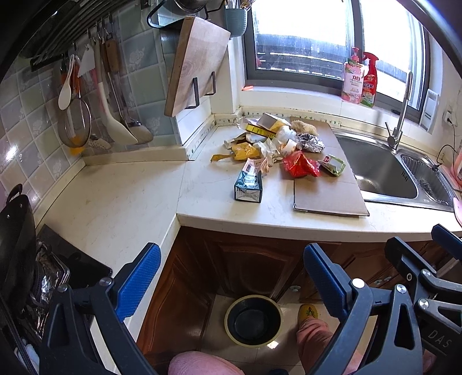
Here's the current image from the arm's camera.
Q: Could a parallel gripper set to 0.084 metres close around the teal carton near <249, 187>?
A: Yes.
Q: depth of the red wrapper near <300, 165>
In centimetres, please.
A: 36.4 centimetres.
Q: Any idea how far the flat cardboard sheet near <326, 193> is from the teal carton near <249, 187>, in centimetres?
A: 16.8 centimetres.
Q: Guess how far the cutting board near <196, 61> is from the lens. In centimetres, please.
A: 30.2 centimetres.
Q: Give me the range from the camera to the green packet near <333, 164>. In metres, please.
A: 0.384 metres.
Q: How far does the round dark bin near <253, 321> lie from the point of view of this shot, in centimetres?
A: 75.7 centimetres.
